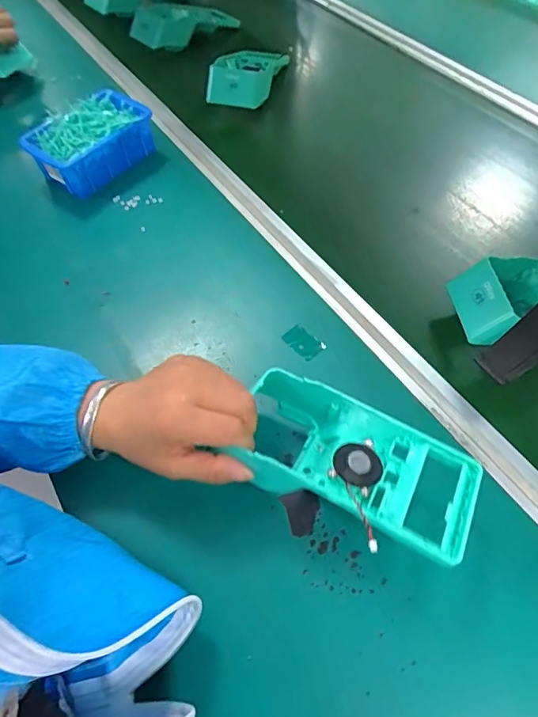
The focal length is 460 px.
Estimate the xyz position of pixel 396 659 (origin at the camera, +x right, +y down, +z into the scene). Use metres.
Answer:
(0.085, 0.201, 0.305)

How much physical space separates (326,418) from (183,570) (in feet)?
0.513

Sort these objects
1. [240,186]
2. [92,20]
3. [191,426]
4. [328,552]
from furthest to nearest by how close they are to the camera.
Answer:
[92,20]
[240,186]
[328,552]
[191,426]

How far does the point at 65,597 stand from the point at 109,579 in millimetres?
26

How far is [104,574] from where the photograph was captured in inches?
10.98

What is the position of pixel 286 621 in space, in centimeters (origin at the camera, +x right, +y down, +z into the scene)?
(1.2, 18.5, 32.1)

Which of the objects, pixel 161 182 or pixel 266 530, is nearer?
pixel 266 530

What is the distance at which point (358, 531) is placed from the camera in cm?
34.6

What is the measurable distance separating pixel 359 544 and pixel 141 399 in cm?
19.4

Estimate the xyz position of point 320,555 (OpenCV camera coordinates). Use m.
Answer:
(0.038, 0.147, 0.342)

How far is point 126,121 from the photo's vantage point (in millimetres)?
567

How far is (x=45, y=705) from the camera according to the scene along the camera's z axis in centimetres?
24.1

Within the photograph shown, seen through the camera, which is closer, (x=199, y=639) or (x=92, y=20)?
(x=199, y=639)

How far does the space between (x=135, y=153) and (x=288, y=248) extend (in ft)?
0.813

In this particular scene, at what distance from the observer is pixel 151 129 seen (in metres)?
0.578

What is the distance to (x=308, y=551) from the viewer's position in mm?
343

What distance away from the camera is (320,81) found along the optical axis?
40.79 inches

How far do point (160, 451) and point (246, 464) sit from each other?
61 millimetres

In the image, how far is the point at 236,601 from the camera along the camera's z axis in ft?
1.075

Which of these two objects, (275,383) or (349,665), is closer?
(349,665)

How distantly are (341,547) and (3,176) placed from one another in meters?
0.640

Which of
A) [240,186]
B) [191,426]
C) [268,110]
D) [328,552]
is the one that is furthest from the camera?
[268,110]

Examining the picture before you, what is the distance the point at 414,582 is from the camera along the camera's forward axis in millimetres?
328
